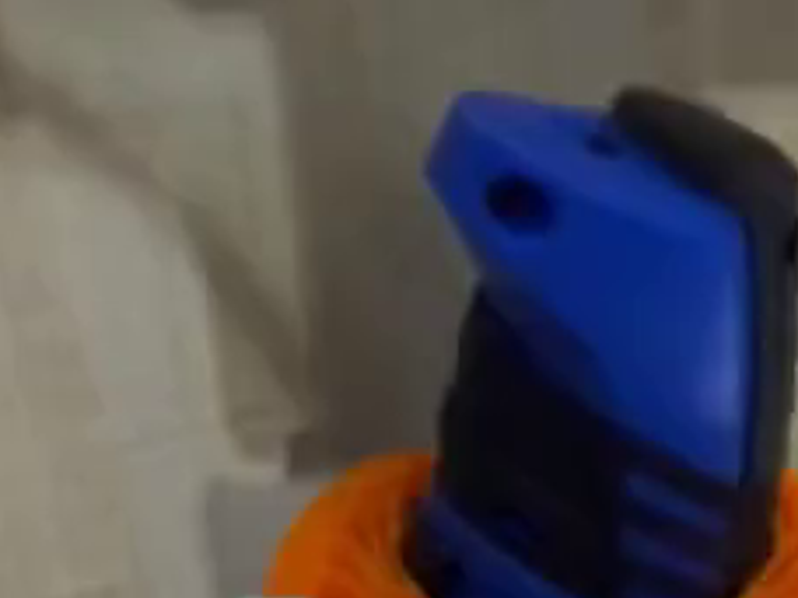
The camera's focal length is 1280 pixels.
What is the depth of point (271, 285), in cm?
19.8
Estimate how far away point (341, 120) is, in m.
0.189
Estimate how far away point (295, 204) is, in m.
0.193
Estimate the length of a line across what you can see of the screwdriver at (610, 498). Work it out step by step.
Real size ≈ 4.5 cm
Edges: (431, 491), (773, 506)
Size in the image = √((773 - 431)² + (506 - 491)²) = 342 px
